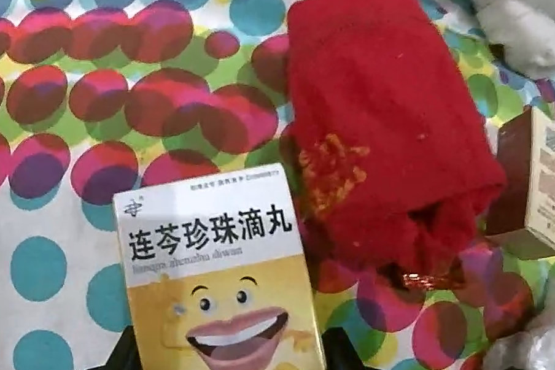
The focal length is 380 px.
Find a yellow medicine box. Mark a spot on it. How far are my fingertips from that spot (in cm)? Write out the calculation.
Where the fingertips would meet: pixel (232, 330), depth ≈ 13.1 cm
Yellow medicine box: pixel (222, 318), depth ≈ 10.0 cm
Ahead = object depth - fingertip depth = 10.0 - 13.1 = -3.1 cm
Right of the fingertips ≈ -0.3 cm
Down from the fingertips ≈ -1.1 cm
Total distance = √(ahead² + right² + down²) = √((-3.1)² + (-0.3)² + (-1.1)²) = 3.3 cm
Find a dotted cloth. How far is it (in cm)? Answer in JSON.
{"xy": [6, 311], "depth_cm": 12.4}
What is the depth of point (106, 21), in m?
0.148
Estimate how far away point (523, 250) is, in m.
0.131
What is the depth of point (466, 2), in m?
0.165
